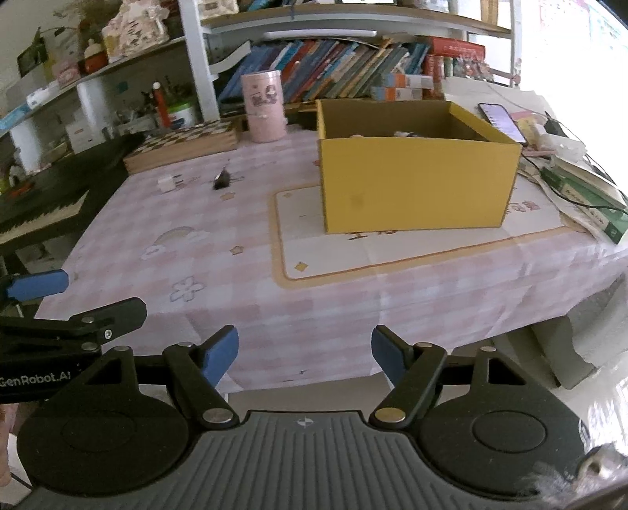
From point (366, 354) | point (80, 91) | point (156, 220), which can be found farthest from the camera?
point (80, 91)

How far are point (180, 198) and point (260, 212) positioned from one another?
0.562 ft

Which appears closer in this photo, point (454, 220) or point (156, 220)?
point (454, 220)

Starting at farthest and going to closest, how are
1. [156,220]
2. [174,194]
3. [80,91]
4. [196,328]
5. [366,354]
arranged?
1. [80,91]
2. [174,194]
3. [156,220]
4. [366,354]
5. [196,328]

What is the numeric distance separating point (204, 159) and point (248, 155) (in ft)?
0.340

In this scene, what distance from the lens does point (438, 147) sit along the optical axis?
0.857 ft

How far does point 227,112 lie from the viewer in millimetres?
714

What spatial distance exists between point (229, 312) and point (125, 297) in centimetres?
14.1

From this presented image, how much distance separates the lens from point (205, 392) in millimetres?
64

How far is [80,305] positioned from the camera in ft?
0.978

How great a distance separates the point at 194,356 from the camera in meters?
0.090

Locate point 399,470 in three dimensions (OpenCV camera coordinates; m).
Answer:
(0.017, 0.037, 0.041)

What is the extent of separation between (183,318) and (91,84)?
0.918 metres

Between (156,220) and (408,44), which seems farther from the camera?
(408,44)

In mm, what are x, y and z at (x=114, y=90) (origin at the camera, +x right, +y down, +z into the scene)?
(-692, -626, 779)

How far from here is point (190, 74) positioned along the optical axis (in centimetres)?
81.1

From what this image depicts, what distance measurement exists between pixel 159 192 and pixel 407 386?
55.1 centimetres

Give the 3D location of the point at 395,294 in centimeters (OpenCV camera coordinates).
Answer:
(9.4, 3.4, 28.5)

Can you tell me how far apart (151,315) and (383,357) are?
0.259 meters

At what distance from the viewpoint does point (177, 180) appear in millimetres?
532

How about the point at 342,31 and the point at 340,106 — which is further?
the point at 342,31

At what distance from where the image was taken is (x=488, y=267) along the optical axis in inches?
11.25

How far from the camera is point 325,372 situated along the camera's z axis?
37.5 centimetres
